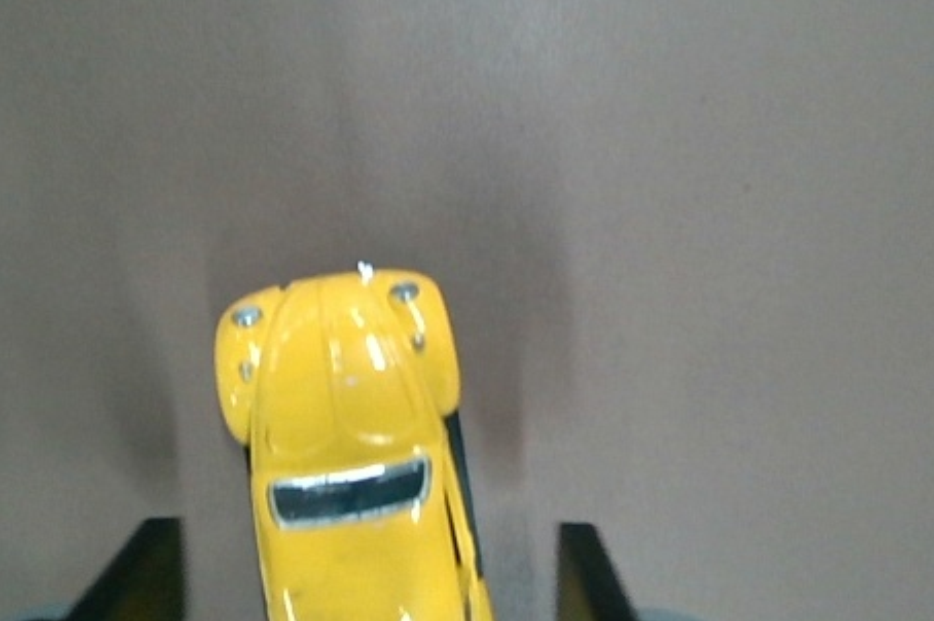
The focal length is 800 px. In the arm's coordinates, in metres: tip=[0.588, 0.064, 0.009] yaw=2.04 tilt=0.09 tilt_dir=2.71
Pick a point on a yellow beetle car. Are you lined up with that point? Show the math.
Yellow beetle car: at (334, 367)
Going straight down, the gripper lands at: (376, 551)
Gap right in the image ≈ -0.007 m
Gap up in the image ≈ 0.041 m
Image right, in the arm's axes = (cos(yaw), sin(yaw)) = (cos(2.04), sin(2.04)) = (-0.452, 0.892)
Image up, in the arm's axes = (-sin(yaw), cos(yaw)) = (-0.892, -0.452)
Move = gap right * image right + gap up * image up = -0.007 * (-0.452, 0.892) + 0.041 * (-0.892, -0.452) = (-0.033, -0.025) m
Goal = tip + move = (0.588, 0.064) + (-0.033, -0.025) = (0.555, 0.039) m
Length of the move = sqrt((-0.033)^2 + (-0.025)^2) = 0.041 m
Lined up (within 0.02 m)? 0.041 >= 0.02, so no
